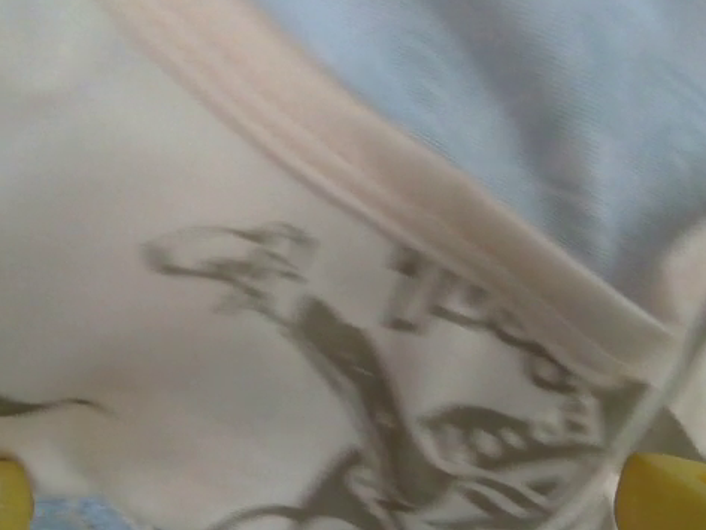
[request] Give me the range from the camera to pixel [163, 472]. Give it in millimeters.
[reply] 90 mm
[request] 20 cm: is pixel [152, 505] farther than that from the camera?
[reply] No
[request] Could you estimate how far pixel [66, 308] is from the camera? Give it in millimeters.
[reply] 79 mm
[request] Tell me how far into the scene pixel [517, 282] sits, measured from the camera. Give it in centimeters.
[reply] 8.9 cm
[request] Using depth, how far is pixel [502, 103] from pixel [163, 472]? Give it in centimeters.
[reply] 7.9 cm
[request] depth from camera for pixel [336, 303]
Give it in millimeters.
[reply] 88 mm
